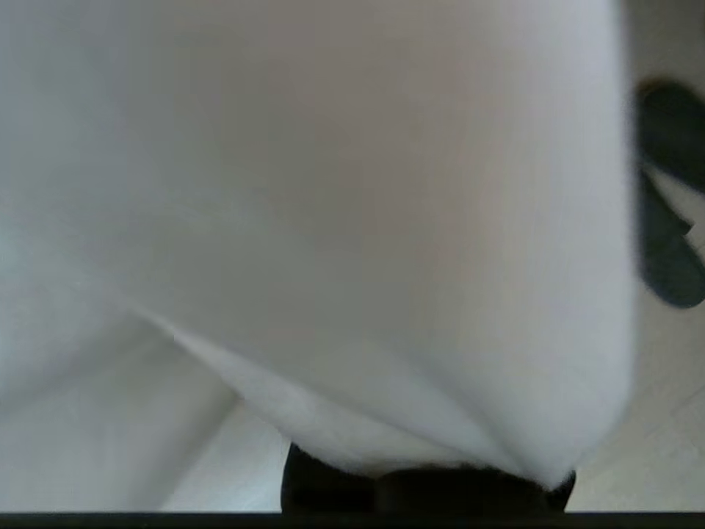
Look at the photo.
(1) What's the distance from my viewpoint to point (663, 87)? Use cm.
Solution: 65.1
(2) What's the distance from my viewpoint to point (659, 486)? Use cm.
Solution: 79.6
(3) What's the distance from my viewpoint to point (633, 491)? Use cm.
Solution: 79.5
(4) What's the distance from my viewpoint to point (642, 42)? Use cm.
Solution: 65.2
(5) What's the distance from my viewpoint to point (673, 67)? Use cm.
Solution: 66.3
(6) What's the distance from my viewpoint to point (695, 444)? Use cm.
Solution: 78.4
